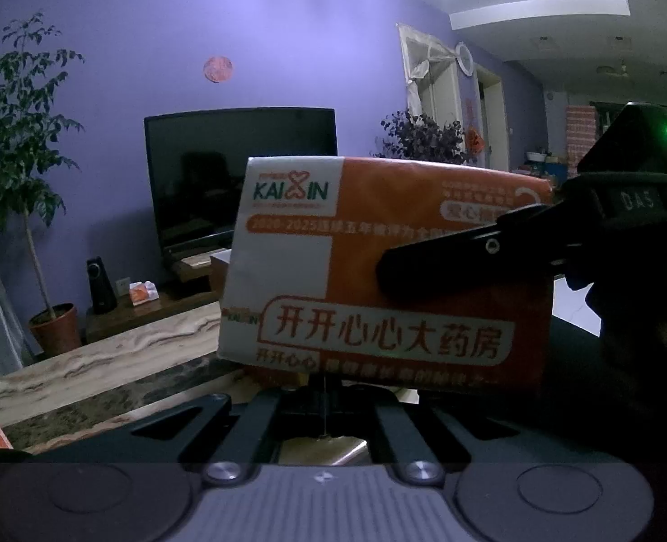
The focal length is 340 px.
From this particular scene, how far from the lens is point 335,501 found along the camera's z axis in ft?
0.153

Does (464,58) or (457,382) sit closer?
(457,382)

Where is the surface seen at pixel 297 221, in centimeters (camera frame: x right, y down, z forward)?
(-1.5, -2.0, 13.5)

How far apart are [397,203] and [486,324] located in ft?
0.189

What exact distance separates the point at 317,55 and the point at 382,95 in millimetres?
632

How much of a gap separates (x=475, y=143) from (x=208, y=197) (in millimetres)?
2676

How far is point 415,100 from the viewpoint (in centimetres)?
254.7

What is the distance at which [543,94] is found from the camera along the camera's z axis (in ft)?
14.922

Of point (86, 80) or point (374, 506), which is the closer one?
point (374, 506)

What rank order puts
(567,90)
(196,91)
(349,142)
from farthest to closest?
(567,90), (349,142), (196,91)

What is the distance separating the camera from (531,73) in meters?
4.249

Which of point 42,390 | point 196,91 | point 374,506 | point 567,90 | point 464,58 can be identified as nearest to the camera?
point 374,506

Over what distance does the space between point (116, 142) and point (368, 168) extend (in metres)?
1.785

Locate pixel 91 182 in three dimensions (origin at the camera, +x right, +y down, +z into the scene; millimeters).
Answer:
(-1213, -471, 1333)

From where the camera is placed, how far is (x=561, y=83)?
4129 millimetres

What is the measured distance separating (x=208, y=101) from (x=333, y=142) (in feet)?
2.520

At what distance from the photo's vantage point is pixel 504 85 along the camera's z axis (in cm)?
363.3

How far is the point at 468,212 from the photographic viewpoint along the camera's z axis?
0.122 metres

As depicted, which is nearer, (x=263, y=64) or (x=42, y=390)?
(x=42, y=390)

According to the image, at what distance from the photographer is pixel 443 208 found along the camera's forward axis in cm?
12.4

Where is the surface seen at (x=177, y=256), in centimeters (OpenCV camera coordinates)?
(-75.3, -7.9, 151.0)

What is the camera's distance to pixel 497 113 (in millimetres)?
3746

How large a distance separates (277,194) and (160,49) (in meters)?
1.957
